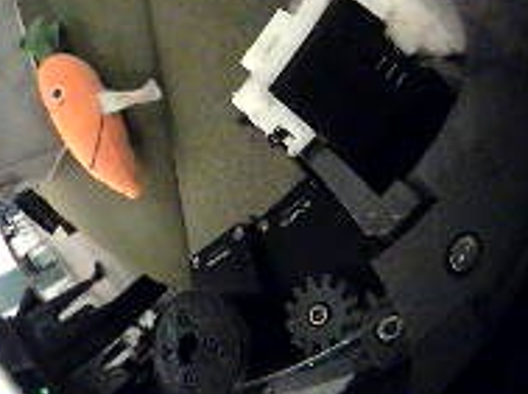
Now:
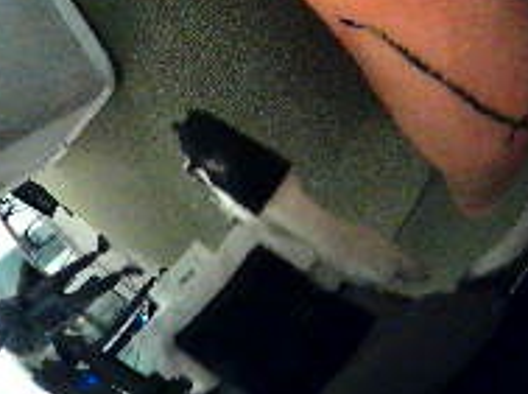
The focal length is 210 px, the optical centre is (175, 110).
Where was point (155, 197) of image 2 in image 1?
[92, 193]
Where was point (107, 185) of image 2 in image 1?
[76, 189]
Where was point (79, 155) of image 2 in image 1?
[64, 172]
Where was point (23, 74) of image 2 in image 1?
[39, 139]
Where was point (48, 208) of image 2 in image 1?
[51, 226]
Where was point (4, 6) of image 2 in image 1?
[32, 115]
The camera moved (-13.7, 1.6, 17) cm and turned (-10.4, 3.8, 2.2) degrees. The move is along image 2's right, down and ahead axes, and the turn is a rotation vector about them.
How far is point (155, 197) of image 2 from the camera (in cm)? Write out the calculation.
Same point in image 1: (92, 193)
Lens distortion: too large to triangulate
Depth ≈ 15.7 cm
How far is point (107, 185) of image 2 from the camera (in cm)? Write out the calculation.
Same point in image 1: (76, 189)
Lens distortion: too large to triangulate
Depth ≈ 19.2 cm
